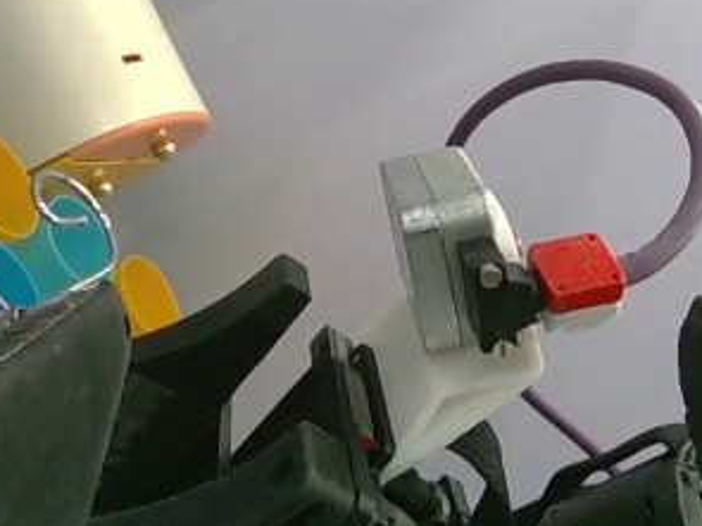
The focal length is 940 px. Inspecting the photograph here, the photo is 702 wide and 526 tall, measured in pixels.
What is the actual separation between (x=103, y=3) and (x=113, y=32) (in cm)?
2.8

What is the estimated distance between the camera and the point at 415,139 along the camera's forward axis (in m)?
1.014

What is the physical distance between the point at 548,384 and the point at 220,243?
0.408 meters

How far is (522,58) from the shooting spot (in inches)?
38.64

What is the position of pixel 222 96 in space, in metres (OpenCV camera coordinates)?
(-0.154, -0.201, 1.125)

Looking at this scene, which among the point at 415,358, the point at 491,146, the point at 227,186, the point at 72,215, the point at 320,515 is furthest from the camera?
the point at 227,186

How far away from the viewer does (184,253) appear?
43.29 inches

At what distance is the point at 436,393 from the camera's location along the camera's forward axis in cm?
22.2

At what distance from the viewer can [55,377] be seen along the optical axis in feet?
0.412

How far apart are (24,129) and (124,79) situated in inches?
3.56

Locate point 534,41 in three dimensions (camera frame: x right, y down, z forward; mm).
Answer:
(197, -238, 980)

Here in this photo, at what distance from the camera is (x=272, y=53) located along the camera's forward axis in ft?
3.648

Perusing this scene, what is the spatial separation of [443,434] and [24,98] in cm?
64.3

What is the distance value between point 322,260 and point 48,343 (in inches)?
35.74

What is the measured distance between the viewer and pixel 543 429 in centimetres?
91.0

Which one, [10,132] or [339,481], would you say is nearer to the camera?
[339,481]

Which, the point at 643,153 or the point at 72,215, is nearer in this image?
the point at 72,215

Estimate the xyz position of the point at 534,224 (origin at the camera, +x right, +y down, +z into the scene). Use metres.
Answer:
(0.187, -0.039, 0.943)

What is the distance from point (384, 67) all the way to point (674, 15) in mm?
320

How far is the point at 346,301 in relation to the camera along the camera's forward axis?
1.011 metres

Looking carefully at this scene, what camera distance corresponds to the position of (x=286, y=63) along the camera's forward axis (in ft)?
3.613

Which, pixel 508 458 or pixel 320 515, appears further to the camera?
pixel 508 458

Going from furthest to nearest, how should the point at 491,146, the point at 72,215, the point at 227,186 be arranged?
the point at 227,186
the point at 491,146
the point at 72,215
